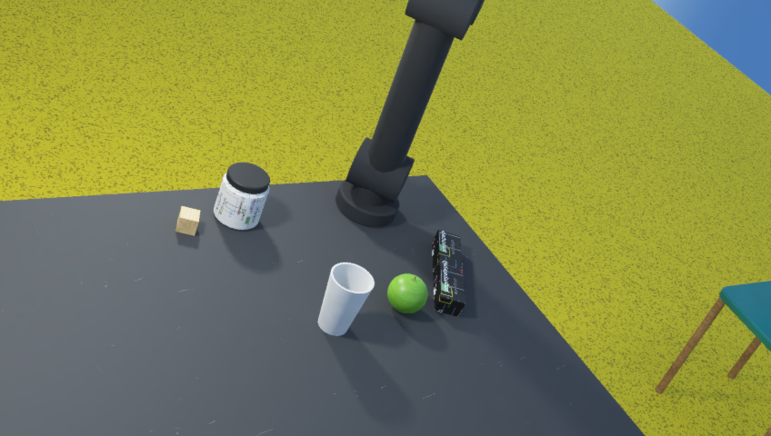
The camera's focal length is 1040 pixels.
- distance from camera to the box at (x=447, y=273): 191 cm
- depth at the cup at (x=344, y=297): 166 cm
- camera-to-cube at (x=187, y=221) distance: 178 cm
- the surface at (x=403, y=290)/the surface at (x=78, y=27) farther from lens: the surface at (x=78, y=27)
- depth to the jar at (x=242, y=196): 181 cm
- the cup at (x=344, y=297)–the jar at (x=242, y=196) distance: 29 cm
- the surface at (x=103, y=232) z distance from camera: 173 cm
